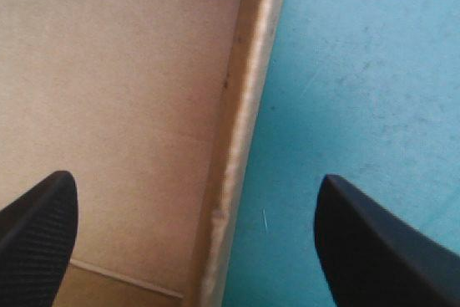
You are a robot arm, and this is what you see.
> whats the distance to the box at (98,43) from the gripper fingers
12.3 cm
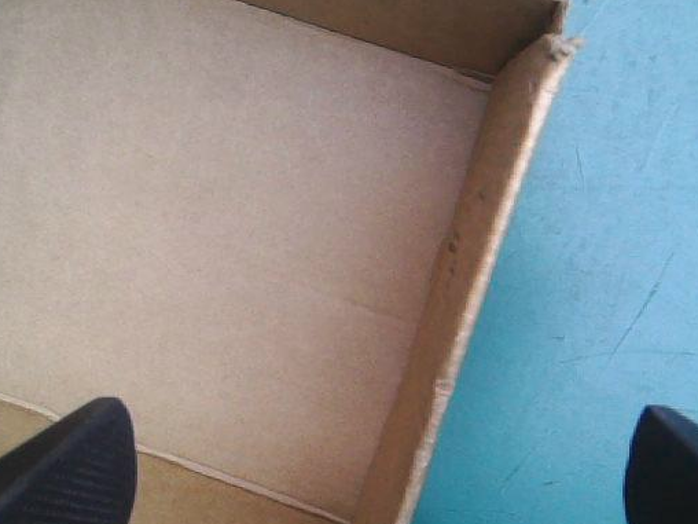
> whats the distance to the box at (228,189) from the gripper fingers
16.0 cm
